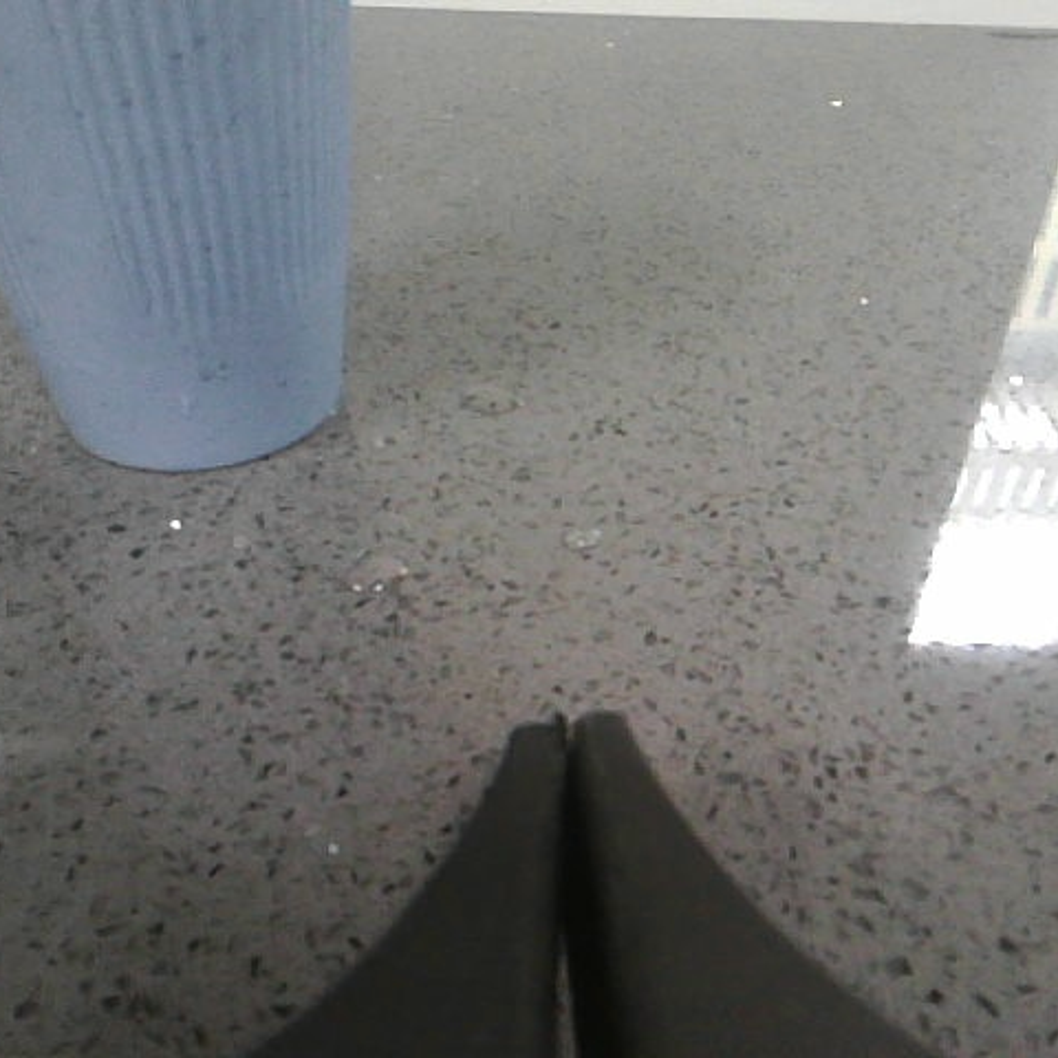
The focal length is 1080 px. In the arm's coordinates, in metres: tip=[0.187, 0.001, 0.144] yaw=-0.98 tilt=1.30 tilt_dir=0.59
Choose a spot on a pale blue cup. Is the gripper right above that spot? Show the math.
Pale blue cup: pixel (139, 210)
Spot straight below the gripper: (584, 962)
Error right in the image ≈ -0.066 m
Error up in the image ≈ 0.088 m
Image right, in the arm's axes = (cos(yaw), sin(yaw)) = (cos(-0.98), sin(-0.98)) = (0.557, -0.830)
Image up, in the arm's axes = (-sin(yaw), cos(yaw)) = (0.830, 0.557)
Move = error right * image right + error up * image up = -0.066 * (0.557, -0.830) + 0.088 * (0.830, 0.557) = (0.036, 0.104) m
Goal = tip + move = (0.187, 0.001) + (0.036, 0.104) = (0.223, 0.105) m
Distance to move = sqrt(0.036^2 + 0.104^2) = 0.110 m
Lined up (within 0.02 m)? 0.110 >= 0.02, so no
